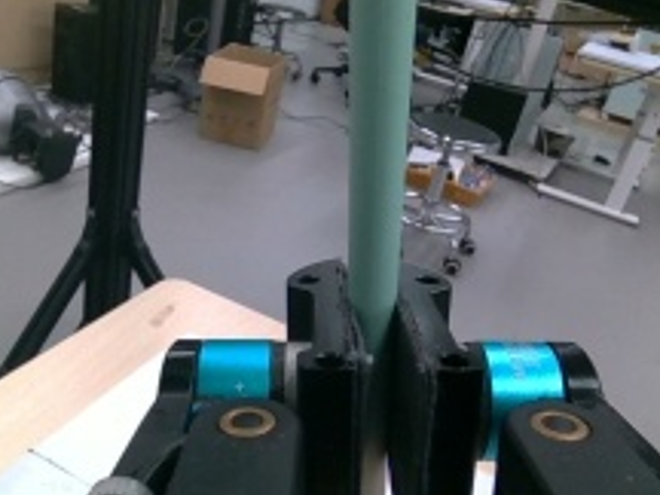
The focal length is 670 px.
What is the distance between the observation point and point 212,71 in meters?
2.75

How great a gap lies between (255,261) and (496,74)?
2110mm

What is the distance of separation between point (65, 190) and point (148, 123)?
0.83m

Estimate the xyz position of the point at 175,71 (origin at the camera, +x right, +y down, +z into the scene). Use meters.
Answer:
(-0.795, -0.897, 3.419)

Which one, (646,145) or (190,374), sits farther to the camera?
(646,145)

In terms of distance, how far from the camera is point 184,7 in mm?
3473

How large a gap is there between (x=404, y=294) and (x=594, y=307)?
2.34m

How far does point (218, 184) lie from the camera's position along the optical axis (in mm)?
2497

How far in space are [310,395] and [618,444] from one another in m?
0.03

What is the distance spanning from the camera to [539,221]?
287.6 cm

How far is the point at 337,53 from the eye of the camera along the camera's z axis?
4305 millimetres

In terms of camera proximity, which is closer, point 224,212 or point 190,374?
point 190,374

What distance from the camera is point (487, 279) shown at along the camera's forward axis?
2.27 metres

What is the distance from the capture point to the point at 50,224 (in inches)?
77.49

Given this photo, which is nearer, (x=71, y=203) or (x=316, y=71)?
(x=71, y=203)

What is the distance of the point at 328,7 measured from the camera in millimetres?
4258

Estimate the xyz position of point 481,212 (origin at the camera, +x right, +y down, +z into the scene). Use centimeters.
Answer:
(62.7, -14.4, 282.5)

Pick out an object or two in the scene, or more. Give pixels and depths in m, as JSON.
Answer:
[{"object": "teal handle", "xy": [383, 105], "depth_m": 0.082}]
